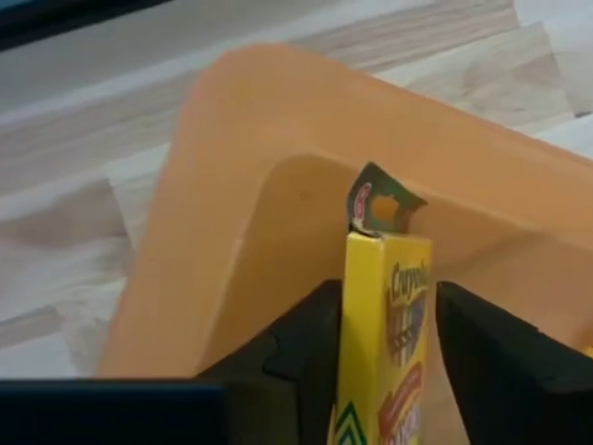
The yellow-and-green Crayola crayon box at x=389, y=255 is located 2.2 cm from the end effector's fingertips.
